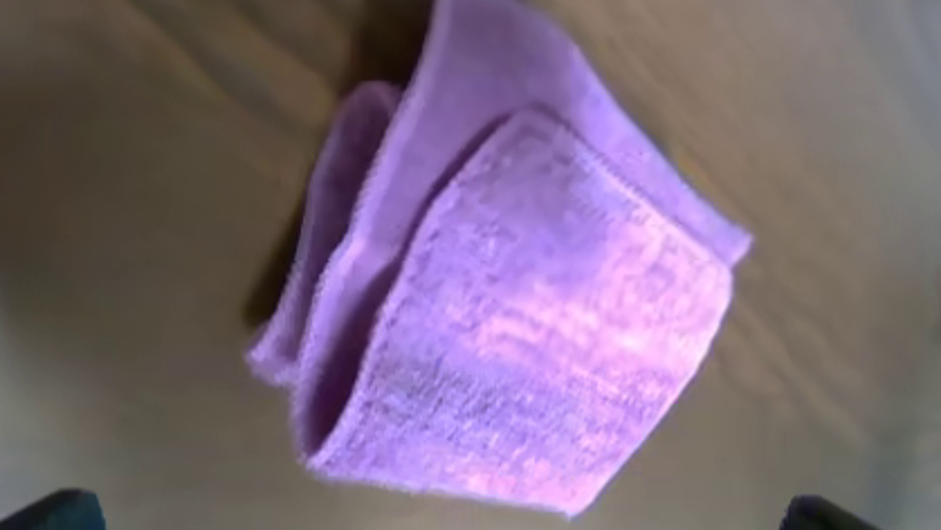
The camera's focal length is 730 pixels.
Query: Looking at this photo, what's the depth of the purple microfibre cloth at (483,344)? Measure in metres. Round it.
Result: approx. 0.19 m
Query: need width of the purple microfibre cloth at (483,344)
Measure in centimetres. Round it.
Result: approx. 14 cm
